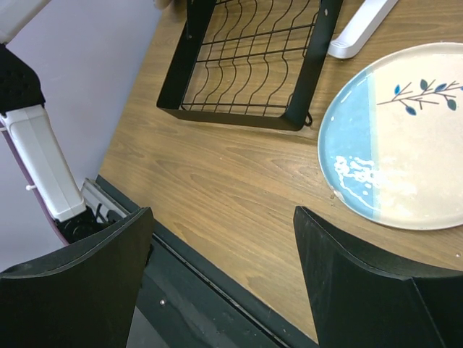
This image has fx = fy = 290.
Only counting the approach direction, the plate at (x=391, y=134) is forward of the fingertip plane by 6.4 inches.
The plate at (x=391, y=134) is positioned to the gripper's right.
